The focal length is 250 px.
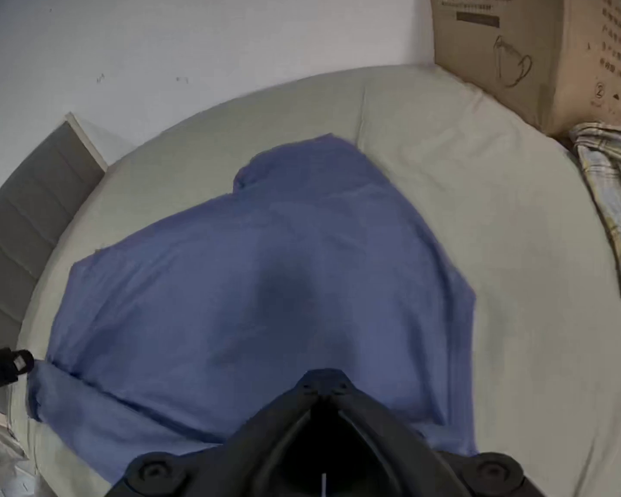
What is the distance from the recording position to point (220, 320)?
207mm

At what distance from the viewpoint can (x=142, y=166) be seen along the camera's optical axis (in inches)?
24.22

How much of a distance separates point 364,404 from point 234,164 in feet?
1.357

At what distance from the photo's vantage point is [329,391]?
81 millimetres

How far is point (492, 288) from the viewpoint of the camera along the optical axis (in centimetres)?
16.7

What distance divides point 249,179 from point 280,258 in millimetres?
146

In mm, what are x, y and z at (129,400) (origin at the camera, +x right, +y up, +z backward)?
(-183, -144, -168)

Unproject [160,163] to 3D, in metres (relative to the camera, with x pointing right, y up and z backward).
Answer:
(-0.401, 0.235, -0.561)

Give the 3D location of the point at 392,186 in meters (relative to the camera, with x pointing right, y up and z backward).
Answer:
(0.092, 0.071, -0.263)

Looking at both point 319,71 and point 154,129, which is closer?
point 319,71

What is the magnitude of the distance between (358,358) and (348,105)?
0.495m

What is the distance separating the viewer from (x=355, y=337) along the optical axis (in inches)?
6.60

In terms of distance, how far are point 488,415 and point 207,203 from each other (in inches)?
14.70

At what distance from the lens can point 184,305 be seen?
228mm

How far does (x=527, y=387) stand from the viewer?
0.111 metres

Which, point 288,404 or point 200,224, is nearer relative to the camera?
point 288,404

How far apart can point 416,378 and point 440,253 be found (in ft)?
0.363

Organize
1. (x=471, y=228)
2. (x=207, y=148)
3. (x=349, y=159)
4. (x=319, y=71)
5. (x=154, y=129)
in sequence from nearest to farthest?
(x=471, y=228) < (x=349, y=159) < (x=207, y=148) < (x=319, y=71) < (x=154, y=129)

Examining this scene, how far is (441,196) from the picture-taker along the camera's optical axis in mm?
244

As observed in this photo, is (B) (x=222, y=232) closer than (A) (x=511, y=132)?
Yes

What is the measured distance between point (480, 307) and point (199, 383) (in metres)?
0.241

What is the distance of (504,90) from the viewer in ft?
1.239

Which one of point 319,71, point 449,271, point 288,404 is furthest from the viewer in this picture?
point 319,71
